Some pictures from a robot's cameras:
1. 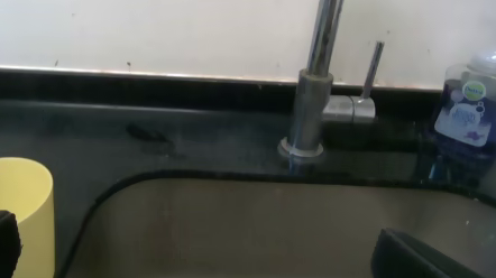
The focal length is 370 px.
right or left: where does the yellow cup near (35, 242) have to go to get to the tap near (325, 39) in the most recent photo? right
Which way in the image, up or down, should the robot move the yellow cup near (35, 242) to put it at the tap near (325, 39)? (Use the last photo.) up
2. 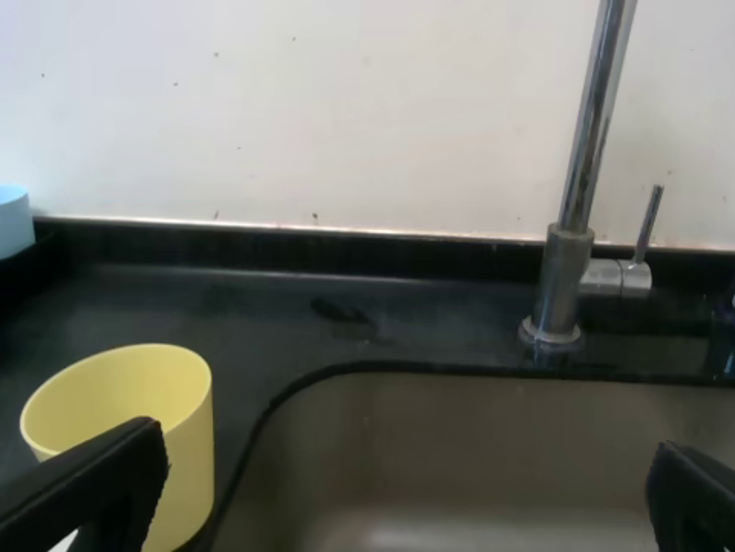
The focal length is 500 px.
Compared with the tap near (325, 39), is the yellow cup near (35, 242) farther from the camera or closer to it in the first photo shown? closer
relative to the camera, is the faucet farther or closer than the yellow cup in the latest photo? farther
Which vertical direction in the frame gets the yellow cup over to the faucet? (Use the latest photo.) up
